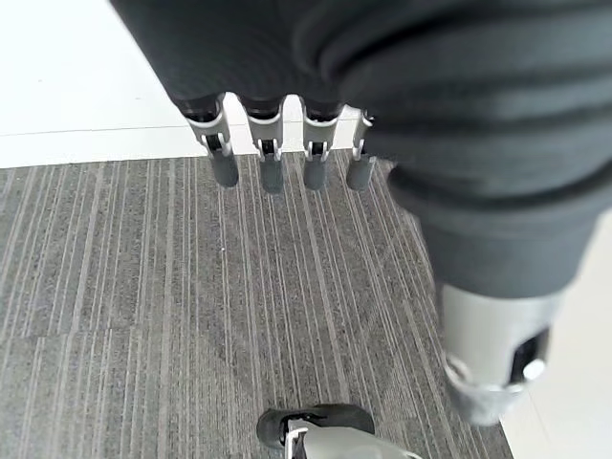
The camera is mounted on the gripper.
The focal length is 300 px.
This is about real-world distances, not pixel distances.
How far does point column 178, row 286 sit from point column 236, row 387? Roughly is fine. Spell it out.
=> Two hundred thirty-one millimetres
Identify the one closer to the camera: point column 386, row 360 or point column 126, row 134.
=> Point column 386, row 360
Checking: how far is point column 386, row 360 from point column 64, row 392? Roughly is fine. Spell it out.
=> Five hundred sixty-seven millimetres
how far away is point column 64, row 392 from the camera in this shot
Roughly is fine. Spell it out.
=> Five hundred two millimetres
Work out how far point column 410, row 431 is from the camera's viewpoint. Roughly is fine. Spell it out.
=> Five hundred twenty-two millimetres
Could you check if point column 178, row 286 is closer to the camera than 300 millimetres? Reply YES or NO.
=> NO
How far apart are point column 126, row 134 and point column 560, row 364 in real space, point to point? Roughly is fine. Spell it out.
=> Nine hundred nineteen millimetres
